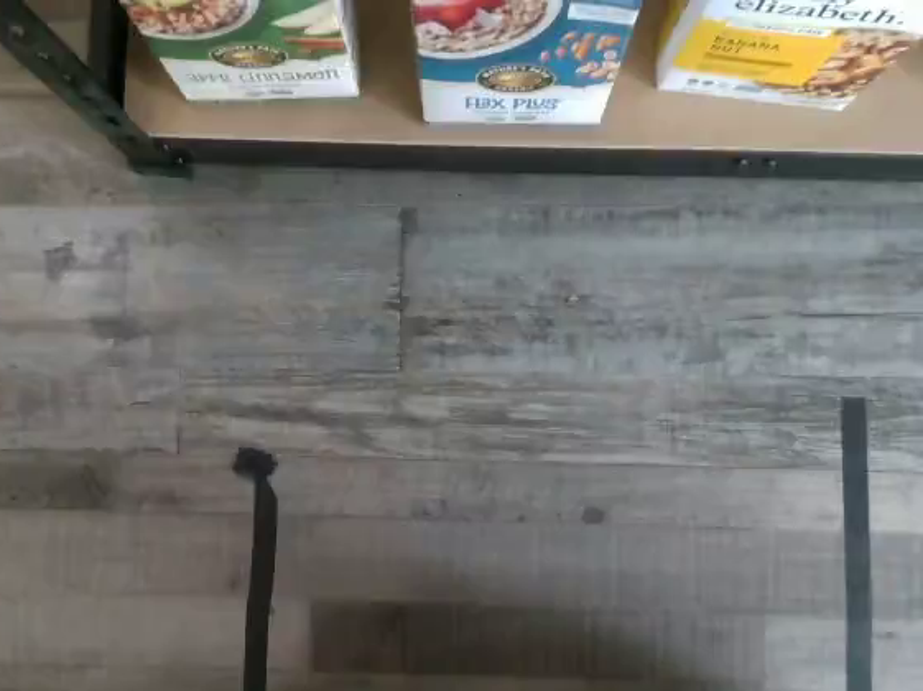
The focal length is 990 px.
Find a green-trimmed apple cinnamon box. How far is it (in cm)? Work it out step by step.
Position in the image: (226, 50)
Edge pixels: (152, 51), (354, 51)
Span in the image = 354 − 152 = 202 px
Real span ≈ 12.8 cm
Depth = focal length × real span ÷ span in the image = 990 × 12.8 ÷ 202 = 62.7 cm
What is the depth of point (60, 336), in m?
0.81
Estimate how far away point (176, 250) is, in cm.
80.8
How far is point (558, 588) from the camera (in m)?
0.78
